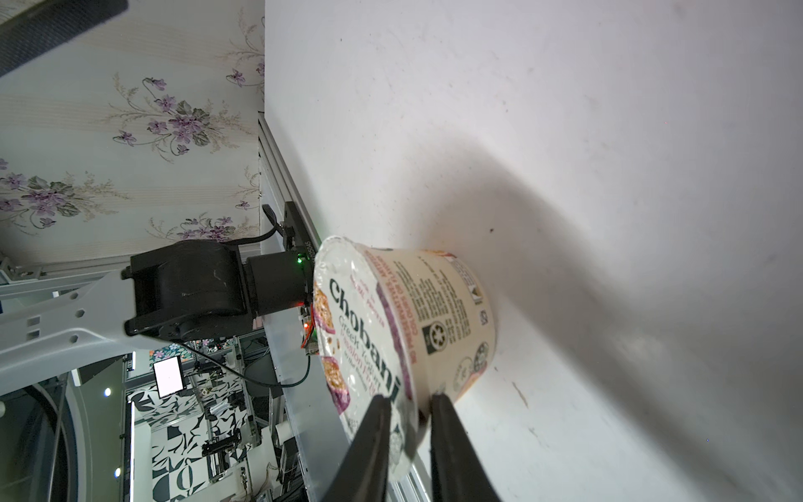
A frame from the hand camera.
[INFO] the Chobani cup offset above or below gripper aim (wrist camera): Up by 34 mm
